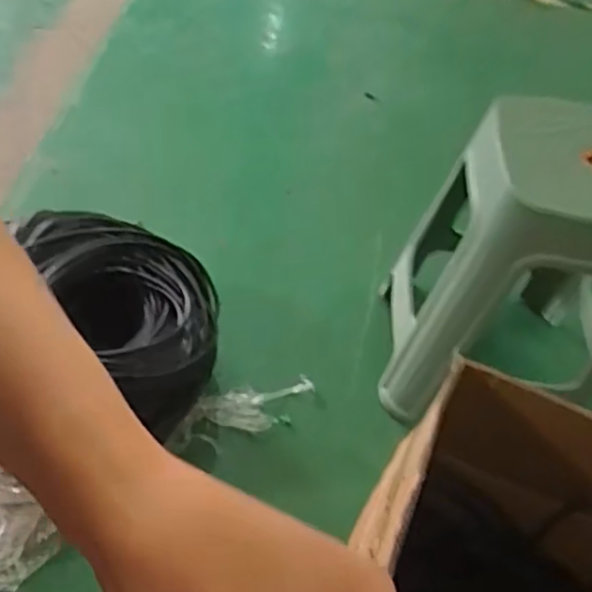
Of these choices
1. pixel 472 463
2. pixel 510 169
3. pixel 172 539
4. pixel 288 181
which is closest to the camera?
pixel 172 539

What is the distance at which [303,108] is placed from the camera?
5.623 feet

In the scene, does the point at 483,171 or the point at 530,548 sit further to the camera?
the point at 483,171

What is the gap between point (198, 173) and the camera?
164.3 cm

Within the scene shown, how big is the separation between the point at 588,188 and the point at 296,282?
65.3 centimetres

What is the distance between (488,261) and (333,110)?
856 mm

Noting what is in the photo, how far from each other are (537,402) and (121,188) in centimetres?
121.9

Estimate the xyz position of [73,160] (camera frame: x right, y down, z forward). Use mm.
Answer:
(-539, -326, 1619)

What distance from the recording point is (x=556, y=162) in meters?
0.951

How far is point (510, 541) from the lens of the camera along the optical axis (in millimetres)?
819

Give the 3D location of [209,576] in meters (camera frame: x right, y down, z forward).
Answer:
(-0.023, 0.074, 0.170)

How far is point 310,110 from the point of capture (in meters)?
1.702

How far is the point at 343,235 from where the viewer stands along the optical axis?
4.871 feet

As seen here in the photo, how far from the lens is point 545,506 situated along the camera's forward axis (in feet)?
2.598

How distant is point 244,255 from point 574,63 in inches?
44.15

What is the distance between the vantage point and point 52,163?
1625 millimetres

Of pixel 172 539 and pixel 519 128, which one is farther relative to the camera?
pixel 519 128

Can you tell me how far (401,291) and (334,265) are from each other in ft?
0.834

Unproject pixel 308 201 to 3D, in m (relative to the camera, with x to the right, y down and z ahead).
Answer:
(0.023, -0.212, 1.571)

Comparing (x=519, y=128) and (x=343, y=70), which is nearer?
(x=519, y=128)

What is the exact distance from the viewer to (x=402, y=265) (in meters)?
1.254

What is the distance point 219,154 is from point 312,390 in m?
0.713

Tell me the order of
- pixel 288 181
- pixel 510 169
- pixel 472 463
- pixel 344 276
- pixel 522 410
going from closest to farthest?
1. pixel 522 410
2. pixel 472 463
3. pixel 510 169
4. pixel 344 276
5. pixel 288 181
